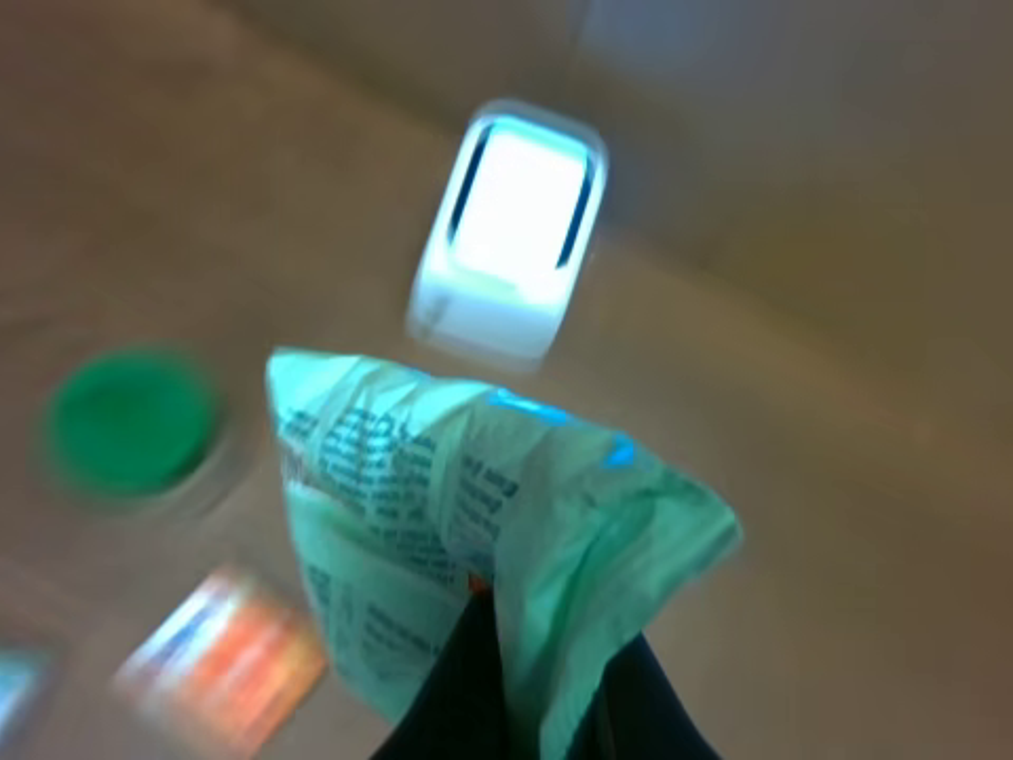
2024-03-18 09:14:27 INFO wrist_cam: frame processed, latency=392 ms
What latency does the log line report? 392 ms
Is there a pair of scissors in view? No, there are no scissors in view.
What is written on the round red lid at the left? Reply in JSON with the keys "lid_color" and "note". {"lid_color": "green", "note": "The round lid at the left is green, not red, and no writing can be made out on it."}
Check whether the width of the lit white scanner at 509,222 is under 17 centimetres. (Y/N) Y
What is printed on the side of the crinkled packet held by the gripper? It has small blocks of dark printed text on it.
